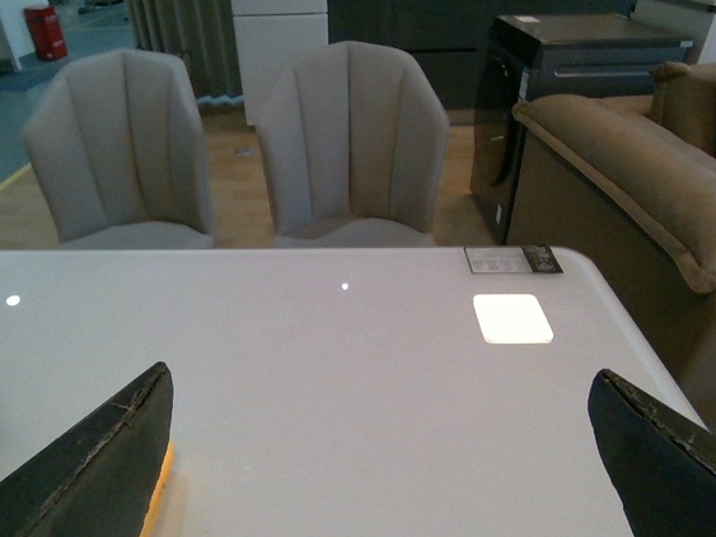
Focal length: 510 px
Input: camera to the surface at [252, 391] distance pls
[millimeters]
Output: about 578 mm
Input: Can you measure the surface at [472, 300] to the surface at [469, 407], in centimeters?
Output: about 20.4 cm
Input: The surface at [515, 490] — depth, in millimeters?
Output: about 477 mm
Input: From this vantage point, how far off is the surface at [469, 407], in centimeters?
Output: about 56.5 cm
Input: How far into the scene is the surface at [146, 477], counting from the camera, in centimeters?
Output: about 8.7 cm
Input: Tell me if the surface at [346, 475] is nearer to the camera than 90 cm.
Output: yes
